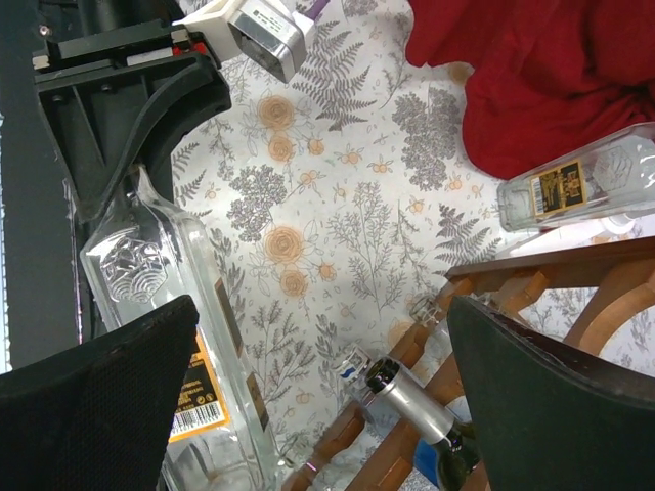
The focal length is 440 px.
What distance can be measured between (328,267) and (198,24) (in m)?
0.28

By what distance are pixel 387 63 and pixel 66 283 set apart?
424mm

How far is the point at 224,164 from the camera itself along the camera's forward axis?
0.47 metres

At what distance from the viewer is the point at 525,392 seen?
0.09m

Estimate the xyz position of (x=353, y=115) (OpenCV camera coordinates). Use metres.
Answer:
(0.030, -0.150, 0.512)

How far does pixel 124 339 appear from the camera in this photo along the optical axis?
3.96 inches

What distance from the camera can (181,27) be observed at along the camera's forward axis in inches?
10.15

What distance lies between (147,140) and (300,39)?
12.5cm

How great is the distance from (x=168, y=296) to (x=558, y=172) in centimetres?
38.5

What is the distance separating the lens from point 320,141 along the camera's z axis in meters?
0.50

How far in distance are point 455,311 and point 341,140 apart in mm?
388

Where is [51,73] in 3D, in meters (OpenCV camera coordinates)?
(-0.160, -0.100, 0.254)

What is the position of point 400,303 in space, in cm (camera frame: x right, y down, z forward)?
(8.2, 6.5, 49.6)

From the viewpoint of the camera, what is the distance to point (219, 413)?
24.6 cm

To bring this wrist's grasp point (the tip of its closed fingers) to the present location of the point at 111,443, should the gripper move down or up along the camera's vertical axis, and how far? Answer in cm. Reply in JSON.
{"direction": "down", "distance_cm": 2.1}

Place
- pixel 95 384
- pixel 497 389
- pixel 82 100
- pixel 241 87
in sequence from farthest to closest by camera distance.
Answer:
pixel 241 87, pixel 82 100, pixel 497 389, pixel 95 384

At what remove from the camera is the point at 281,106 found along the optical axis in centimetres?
49.2

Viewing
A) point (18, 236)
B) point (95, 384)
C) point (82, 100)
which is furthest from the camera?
point (18, 236)

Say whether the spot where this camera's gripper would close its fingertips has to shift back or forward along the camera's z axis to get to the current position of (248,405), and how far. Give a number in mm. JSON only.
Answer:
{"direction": "forward", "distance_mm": 104}

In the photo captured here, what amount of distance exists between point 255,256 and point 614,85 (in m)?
0.48

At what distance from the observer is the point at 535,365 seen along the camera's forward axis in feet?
0.29

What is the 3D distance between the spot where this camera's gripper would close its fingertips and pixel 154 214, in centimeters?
15.8

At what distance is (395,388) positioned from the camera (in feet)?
1.06

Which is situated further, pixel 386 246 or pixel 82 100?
pixel 386 246

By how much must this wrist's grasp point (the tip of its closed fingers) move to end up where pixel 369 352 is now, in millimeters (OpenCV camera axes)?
(47, 97, 332)

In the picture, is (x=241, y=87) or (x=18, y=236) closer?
(x=18, y=236)
